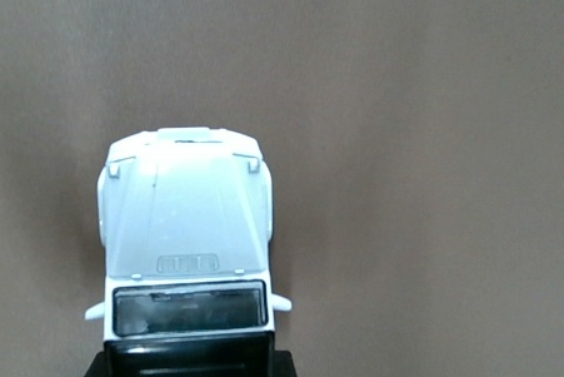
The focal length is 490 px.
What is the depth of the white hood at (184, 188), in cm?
14.2
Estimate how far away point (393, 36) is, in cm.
16.4
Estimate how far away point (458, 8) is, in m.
0.165
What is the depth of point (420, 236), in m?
0.176
